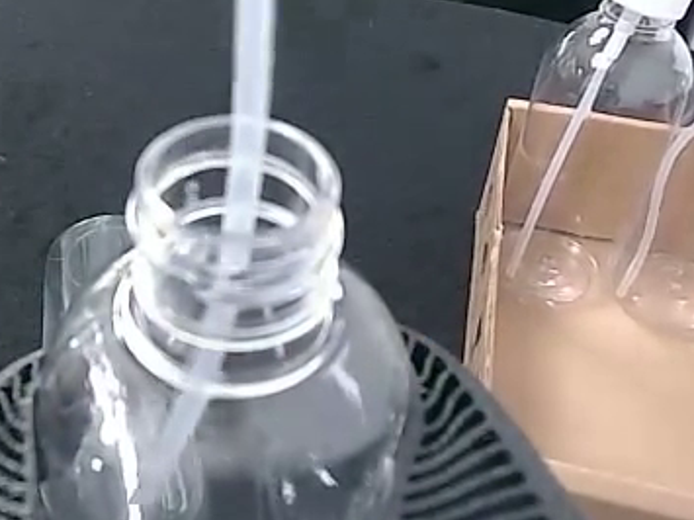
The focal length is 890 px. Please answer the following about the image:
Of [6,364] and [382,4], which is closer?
[6,364]

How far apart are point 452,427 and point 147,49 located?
0.988 ft

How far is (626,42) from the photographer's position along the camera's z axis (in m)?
0.248

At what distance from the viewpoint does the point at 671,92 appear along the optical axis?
26.2 centimetres

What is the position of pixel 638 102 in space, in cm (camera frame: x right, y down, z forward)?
(8.2, -4.5, 26.2)

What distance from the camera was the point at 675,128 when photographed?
268mm

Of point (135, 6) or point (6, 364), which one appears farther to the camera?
point (135, 6)

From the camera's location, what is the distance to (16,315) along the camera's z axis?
26.5 cm

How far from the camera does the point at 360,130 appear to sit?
34.3 cm

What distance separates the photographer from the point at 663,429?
0.263 m

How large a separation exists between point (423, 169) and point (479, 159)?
2.3 centimetres

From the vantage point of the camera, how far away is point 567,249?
295 millimetres

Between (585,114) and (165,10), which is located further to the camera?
(165,10)

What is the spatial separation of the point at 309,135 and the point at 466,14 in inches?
4.63

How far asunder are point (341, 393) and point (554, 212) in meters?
0.202

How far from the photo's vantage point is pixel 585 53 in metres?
0.255

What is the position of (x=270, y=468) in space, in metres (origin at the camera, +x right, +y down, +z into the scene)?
(-0.008, 0.022, 0.096)
